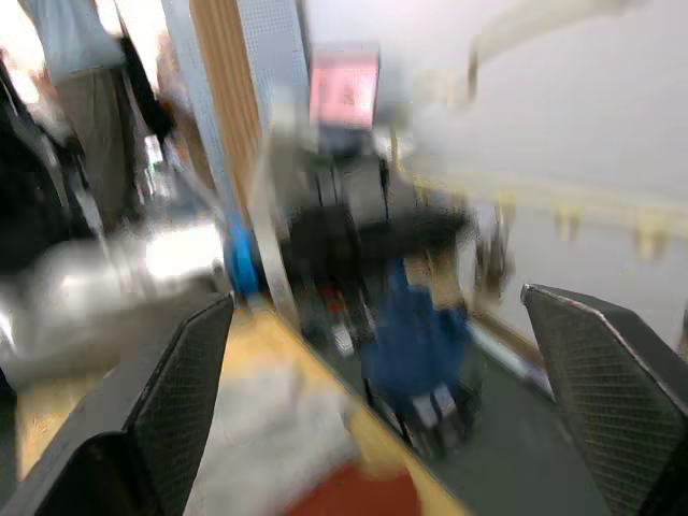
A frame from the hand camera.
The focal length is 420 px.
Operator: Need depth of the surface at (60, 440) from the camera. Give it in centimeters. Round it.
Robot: Around 6 centimeters.
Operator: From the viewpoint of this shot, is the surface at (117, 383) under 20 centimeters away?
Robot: Yes.
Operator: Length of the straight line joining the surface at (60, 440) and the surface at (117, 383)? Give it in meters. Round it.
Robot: The distance is about 0.01 meters.
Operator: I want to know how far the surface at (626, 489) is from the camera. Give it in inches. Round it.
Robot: About 3 inches from the camera.
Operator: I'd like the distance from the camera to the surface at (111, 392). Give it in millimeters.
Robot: Around 65 millimeters.
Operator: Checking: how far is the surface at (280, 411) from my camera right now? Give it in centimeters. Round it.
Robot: Close to 39 centimeters.
